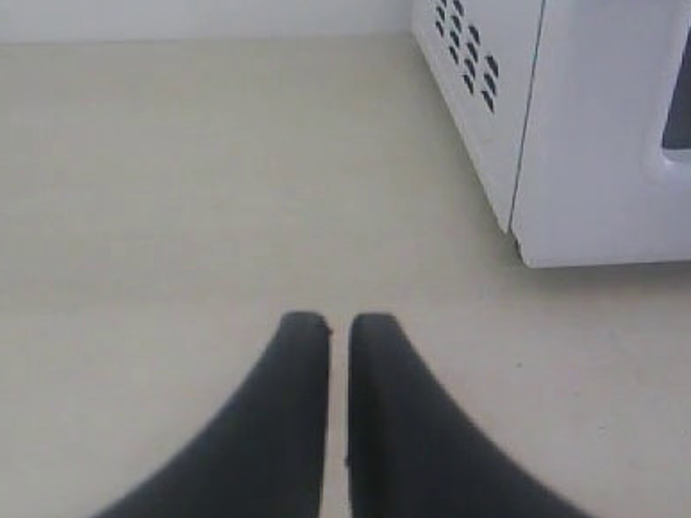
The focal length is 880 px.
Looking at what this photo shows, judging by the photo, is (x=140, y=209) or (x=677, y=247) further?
(x=140, y=209)

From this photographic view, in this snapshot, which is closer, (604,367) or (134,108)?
(604,367)

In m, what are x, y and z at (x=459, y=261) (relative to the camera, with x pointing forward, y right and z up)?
(0.447, 0.058, -0.001)

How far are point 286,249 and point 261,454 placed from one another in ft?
1.227

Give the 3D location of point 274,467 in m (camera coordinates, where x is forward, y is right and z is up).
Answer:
(0.078, -0.006, -0.018)

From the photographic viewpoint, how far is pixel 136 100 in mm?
579

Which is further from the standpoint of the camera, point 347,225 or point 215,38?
point 215,38

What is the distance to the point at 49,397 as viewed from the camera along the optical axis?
1.217 feet

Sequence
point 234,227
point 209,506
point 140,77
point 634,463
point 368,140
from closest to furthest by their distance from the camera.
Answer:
point 209,506 → point 634,463 → point 234,227 → point 368,140 → point 140,77

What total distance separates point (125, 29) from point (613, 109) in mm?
410

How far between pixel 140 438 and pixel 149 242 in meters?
0.129

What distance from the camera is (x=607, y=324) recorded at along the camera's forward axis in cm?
41.1

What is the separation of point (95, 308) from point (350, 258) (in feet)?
0.412

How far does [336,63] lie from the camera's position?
0.632 m

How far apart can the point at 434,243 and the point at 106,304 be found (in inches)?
6.54

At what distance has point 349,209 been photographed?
0.482 m

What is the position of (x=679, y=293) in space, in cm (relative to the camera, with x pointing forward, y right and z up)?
(42.9, 16.1, -1.6)

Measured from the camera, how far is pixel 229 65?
0.626 metres

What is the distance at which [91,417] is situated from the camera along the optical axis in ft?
1.193

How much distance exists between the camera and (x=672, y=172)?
38.8 centimetres

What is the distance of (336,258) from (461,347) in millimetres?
85

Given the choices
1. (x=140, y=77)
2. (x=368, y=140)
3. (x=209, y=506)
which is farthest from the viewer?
(x=140, y=77)

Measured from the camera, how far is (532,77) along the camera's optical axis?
0.379m
